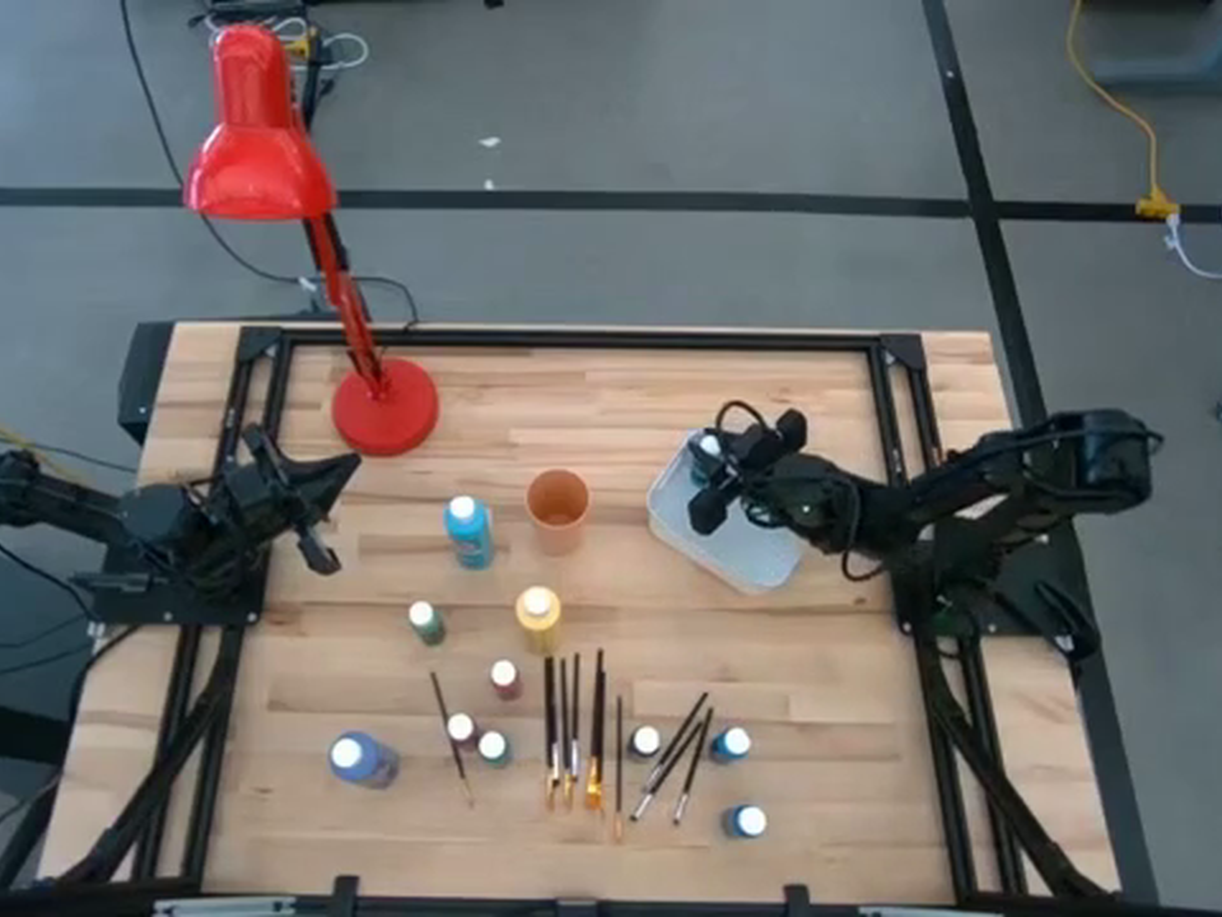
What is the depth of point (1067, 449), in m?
0.709
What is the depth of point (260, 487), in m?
0.796
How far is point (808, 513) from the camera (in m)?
0.861
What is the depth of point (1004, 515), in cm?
81.6
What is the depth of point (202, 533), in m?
0.808
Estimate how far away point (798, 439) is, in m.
0.997
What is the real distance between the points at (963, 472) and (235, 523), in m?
0.717
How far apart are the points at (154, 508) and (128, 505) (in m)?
0.032
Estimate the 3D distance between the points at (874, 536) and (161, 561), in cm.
76.3
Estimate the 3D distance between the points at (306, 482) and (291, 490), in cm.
1.8
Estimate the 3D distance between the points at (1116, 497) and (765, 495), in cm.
35.7
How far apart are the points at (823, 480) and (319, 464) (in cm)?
53.2
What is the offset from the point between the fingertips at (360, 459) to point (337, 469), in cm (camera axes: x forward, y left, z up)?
0.2, 2.5, -1.1
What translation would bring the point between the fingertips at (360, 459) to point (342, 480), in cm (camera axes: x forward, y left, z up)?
-0.9, 1.7, -2.2
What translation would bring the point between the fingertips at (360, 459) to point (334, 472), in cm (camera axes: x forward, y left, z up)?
-1.4, 2.4, -1.4
